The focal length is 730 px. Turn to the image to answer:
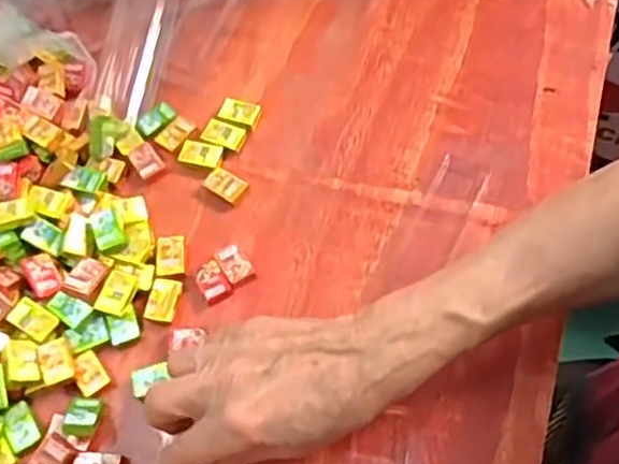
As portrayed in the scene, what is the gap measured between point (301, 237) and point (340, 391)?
5.31 inches

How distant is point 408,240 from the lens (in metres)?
0.447

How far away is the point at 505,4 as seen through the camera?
0.531 meters

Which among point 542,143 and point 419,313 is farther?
point 542,143

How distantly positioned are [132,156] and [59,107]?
0.195ft

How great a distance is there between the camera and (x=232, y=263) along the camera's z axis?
17.48 inches

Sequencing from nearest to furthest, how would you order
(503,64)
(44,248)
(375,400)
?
(375,400) < (44,248) < (503,64)

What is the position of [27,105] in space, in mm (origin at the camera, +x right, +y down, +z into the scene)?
(-183, -82, 496)

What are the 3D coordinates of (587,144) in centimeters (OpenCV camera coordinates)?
(18.1, -5.7, 46.4)

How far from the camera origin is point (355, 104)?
49.9cm

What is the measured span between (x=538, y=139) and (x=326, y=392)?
0.234m

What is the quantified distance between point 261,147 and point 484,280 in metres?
0.200

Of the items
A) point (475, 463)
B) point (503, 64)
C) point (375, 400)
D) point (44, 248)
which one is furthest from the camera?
point (503, 64)

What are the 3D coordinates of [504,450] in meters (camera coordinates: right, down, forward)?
(0.105, 0.118, 0.381)

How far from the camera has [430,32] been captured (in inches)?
20.66

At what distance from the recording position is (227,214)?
47.1 cm

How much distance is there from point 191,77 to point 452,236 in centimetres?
21.7

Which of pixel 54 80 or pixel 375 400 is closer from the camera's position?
pixel 375 400

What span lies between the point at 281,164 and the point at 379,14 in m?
0.143

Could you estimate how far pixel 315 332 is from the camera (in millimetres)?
360

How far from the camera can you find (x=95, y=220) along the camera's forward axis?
1.472 ft

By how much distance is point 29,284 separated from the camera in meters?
0.449
